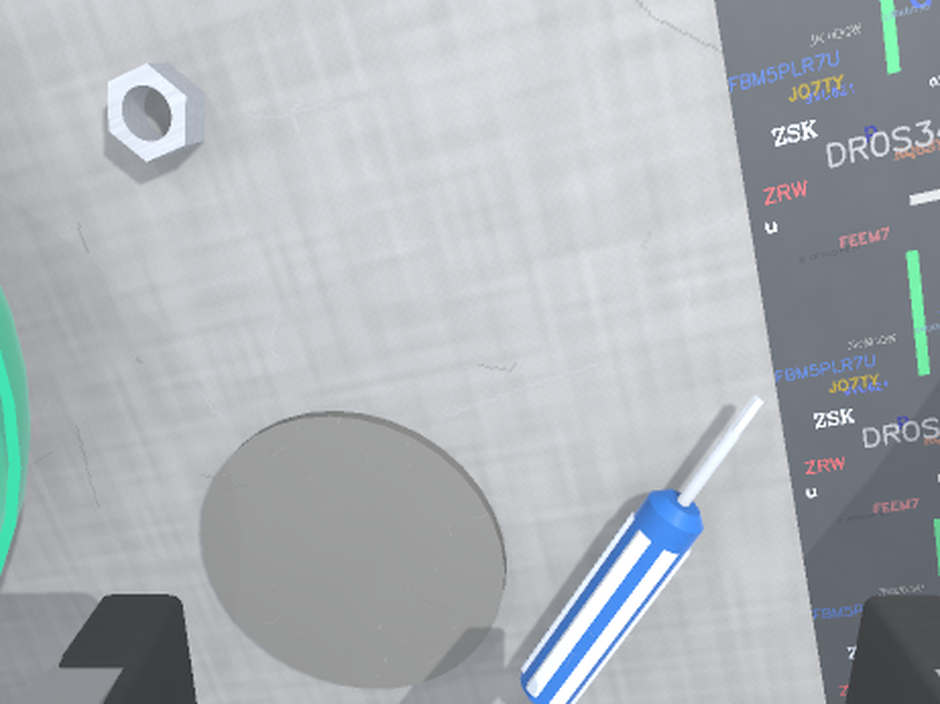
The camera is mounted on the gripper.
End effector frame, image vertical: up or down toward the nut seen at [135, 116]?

Up

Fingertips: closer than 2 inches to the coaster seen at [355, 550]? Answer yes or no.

No

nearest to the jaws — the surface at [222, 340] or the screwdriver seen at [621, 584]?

The screwdriver seen at [621, 584]

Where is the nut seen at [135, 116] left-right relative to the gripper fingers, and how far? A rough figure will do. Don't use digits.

Left three inches

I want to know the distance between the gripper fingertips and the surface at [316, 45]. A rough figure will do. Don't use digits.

Six inches

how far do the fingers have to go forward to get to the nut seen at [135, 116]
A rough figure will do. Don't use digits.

Five inches

